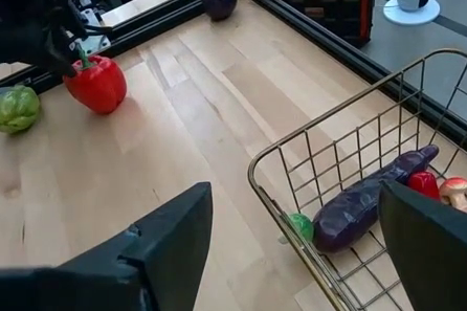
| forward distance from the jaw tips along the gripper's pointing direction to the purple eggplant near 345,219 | 17.1 cm |
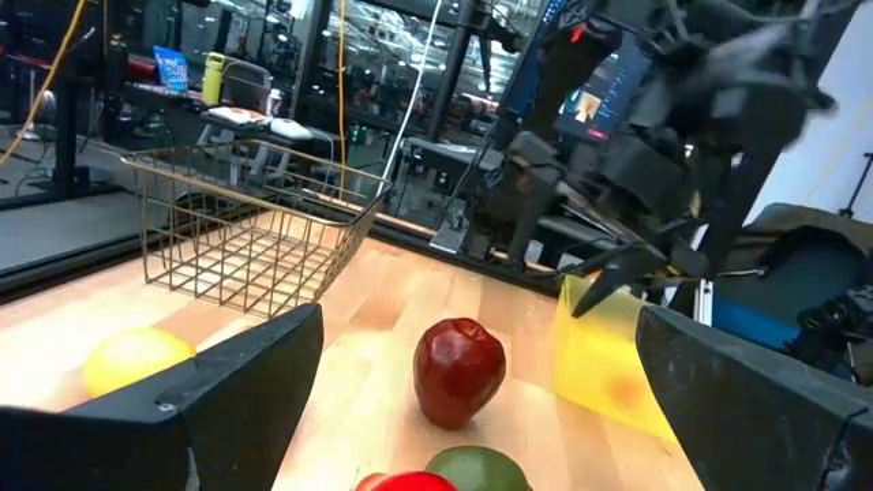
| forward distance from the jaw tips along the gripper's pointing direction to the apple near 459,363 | 19.0 cm |
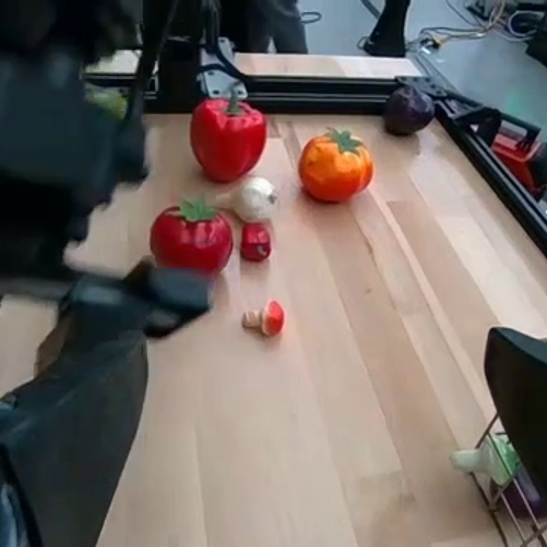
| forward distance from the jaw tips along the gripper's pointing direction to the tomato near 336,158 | 43.1 cm |
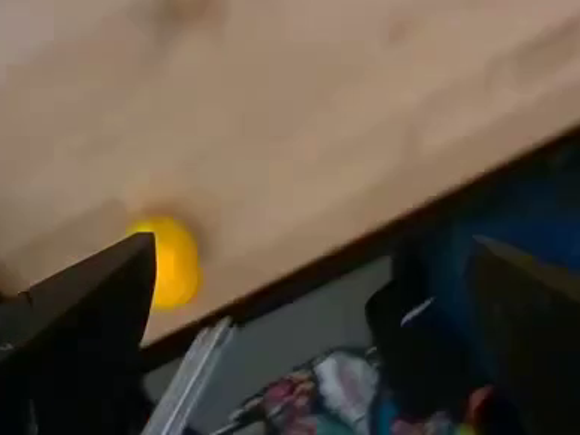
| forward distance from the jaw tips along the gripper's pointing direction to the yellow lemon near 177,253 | 16.6 cm |
